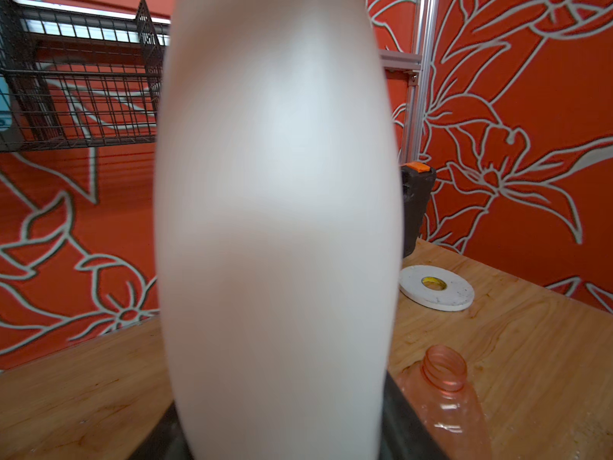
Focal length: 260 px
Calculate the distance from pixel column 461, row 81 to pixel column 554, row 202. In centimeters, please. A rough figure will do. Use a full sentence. The real-world distance between pixel column 461, row 81 and pixel column 554, row 202 is approximately 30 centimetres.
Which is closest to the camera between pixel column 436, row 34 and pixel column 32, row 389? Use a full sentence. Looking at pixel column 436, row 34 and pixel column 32, row 389, the camera sits closer to pixel column 32, row 389.
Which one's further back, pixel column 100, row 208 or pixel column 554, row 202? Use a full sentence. Between pixel column 100, row 208 and pixel column 554, row 202, the greater distance from the camera belongs to pixel column 554, row 202.
